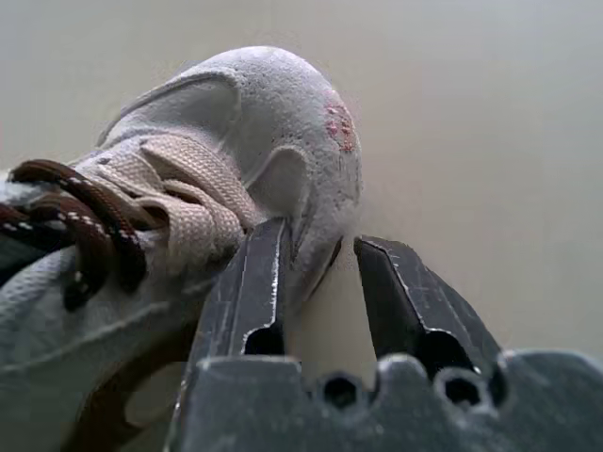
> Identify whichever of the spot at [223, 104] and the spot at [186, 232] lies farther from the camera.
the spot at [223, 104]
